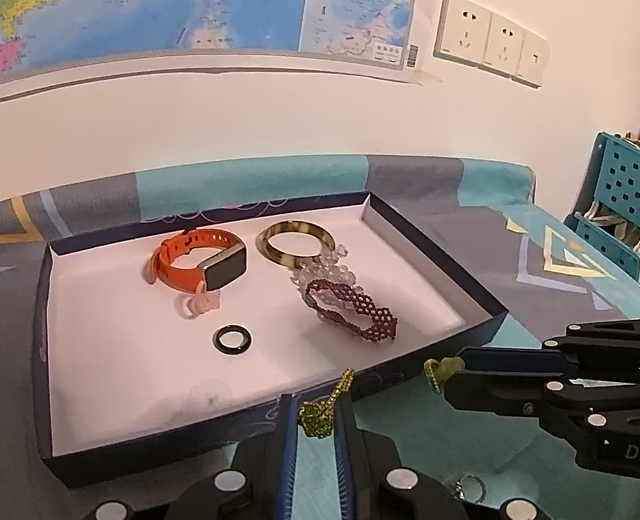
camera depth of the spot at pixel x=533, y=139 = 59.8 centimetres
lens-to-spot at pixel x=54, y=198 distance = 28.7 centimetres
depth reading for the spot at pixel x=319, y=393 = 18.4 centimetres
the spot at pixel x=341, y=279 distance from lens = 28.3 centimetres
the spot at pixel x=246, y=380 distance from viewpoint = 21.3 centimetres
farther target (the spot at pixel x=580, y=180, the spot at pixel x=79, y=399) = the spot at pixel x=580, y=180
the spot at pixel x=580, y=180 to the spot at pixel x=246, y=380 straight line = 91.5 centimetres
